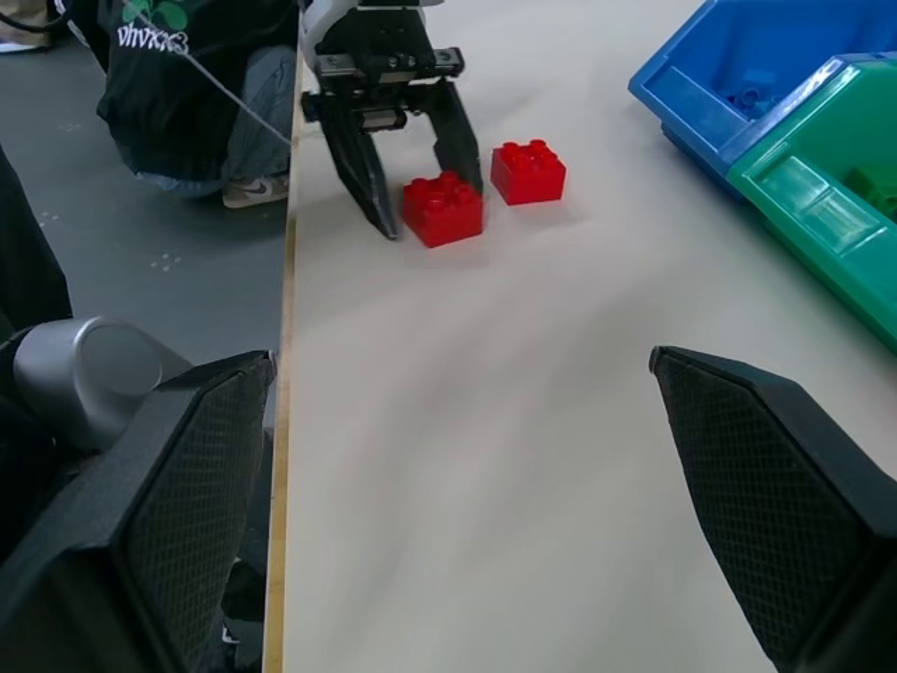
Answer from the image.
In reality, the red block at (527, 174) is 39 millimetres wide.
